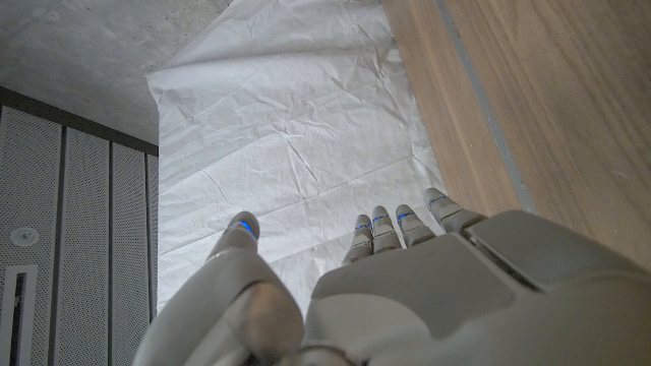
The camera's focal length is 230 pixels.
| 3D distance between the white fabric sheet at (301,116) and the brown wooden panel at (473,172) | 43.5 cm |
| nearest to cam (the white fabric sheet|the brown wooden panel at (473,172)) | the brown wooden panel |
